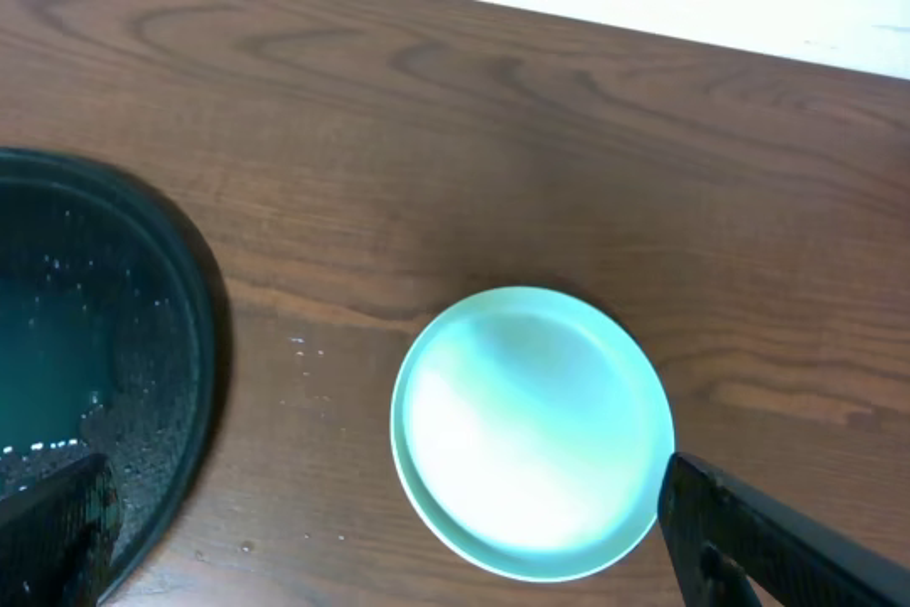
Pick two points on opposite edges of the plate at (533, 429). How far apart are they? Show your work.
Real span ~ 19.2 cm
Edges: (493, 573), (567, 296)
Span in the image = sqrt((567 - 493)**2 + (573 - 296)**2) = 287 px
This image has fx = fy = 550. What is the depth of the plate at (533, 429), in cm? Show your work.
Distance from the camera = focal length * real span / span in the image = 550 * 19.2 / 287 = 36.8 cm
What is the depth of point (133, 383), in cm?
37.1
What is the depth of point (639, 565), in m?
0.350
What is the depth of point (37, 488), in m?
0.078
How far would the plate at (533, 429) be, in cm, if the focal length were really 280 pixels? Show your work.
Distance from the camera = focal length * real span / span in the image = 280 * 19.2 / 287 = 18.7 cm
